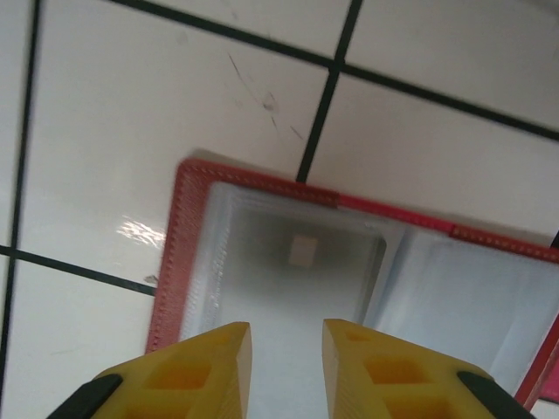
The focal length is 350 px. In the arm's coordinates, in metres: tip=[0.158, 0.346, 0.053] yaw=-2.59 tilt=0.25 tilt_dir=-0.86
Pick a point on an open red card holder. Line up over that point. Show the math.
Open red card holder: at (262, 253)
Where the gripper would land: (289, 287)
Offset right in the picture ≈ -0.009 m
Offset up in the picture ≈ 0.012 m
Picture right, in the arm's axes = (cos(yaw), sin(yaw)) = (cos(-2.59), sin(-2.59)) = (-0.852, -0.524)
Picture up, in the arm's axes = (-sin(yaw), cos(yaw)) = (0.524, -0.852)
Move = offset right × picture right + offset up × picture up = -0.009 × (-0.852, -0.524) + 0.012 × (0.524, -0.852) = (0.014, -0.006) m
Target = tip + move = (0.158, 0.346) + (0.014, -0.006) = (0.172, 0.340) m
Distance to move = √(0.014² + (-0.006)²) = 0.015 m
Already lined up (within 0.02 m)? 0.015 < 0.02, so yes
